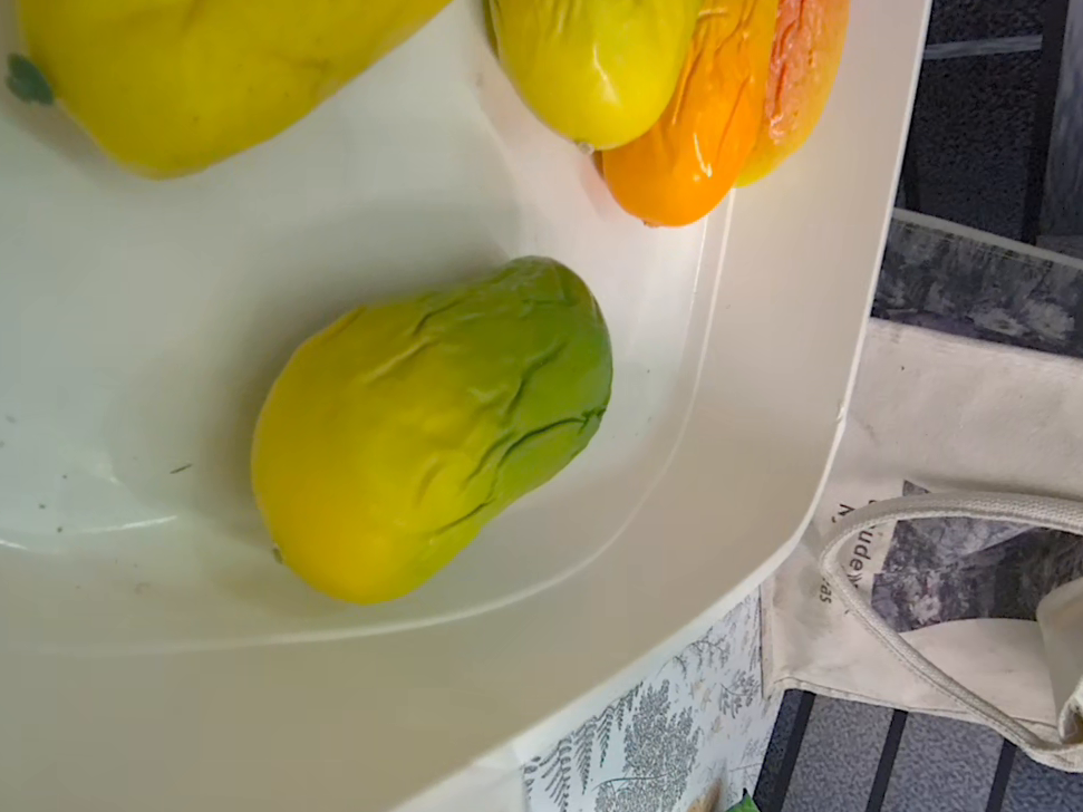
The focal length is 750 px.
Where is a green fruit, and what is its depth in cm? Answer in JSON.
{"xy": [435, 405], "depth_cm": 15.9}
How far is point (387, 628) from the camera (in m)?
0.183
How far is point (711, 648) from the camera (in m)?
0.510
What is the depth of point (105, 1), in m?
0.101
